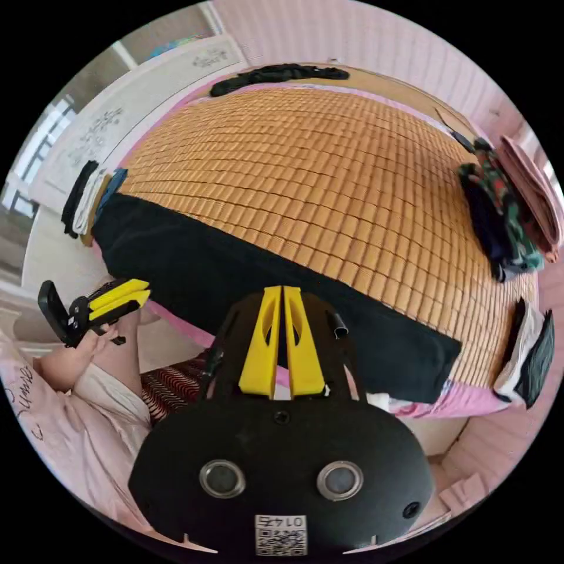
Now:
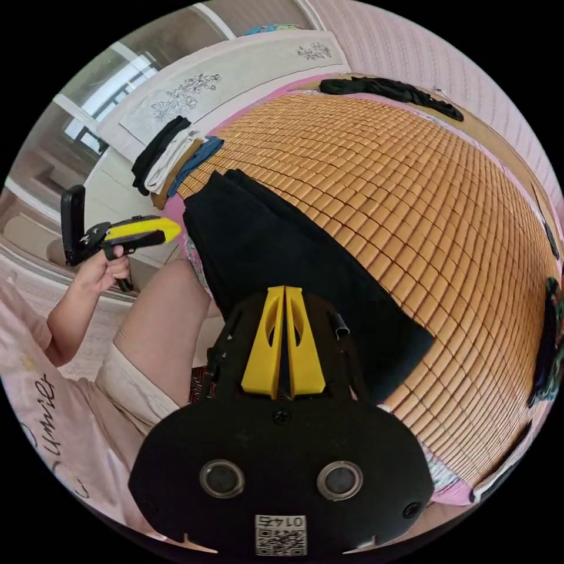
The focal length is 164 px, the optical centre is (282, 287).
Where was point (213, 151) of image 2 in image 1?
[120, 182]
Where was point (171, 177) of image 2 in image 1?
[92, 215]
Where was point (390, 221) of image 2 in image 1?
[235, 182]
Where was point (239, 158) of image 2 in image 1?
[137, 181]
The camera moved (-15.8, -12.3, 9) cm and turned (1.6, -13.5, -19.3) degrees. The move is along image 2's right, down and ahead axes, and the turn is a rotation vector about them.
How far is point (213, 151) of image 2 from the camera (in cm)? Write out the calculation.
Same point in image 1: (120, 182)
Lens distortion: too large to triangulate
Estimated depth ≈ 55.4 cm
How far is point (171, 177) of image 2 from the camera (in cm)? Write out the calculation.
Same point in image 1: (92, 215)
Lens distortion: too large to triangulate
Estimated depth ≈ 52.9 cm
